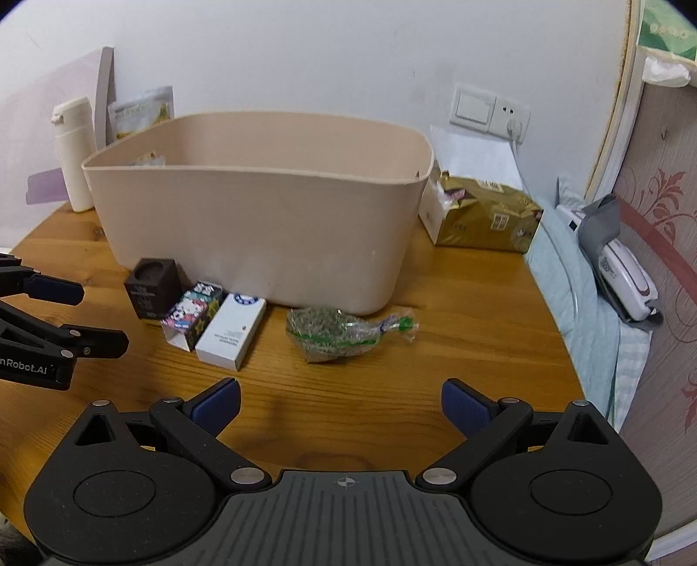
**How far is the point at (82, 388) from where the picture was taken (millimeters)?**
roughly 175 mm

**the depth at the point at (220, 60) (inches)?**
roughly 19.2 in

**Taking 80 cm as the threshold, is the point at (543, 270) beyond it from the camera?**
nope

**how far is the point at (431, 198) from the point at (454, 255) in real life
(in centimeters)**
roughly 7.1 cm

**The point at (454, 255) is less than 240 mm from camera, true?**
nope

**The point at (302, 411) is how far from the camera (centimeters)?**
roughly 19.2 cm

